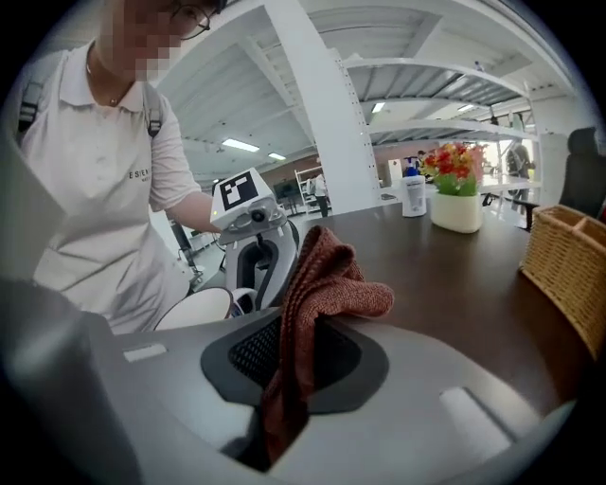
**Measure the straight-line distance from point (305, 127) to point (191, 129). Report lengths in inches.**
108.5

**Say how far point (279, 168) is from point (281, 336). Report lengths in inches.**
199.6

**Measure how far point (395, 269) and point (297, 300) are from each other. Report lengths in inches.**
7.9

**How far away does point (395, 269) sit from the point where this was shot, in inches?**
8.2

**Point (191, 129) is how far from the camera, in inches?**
73.7

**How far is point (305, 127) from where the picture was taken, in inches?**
130.2

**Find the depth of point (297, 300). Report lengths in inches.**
3.3

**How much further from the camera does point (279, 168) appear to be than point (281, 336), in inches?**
173.3

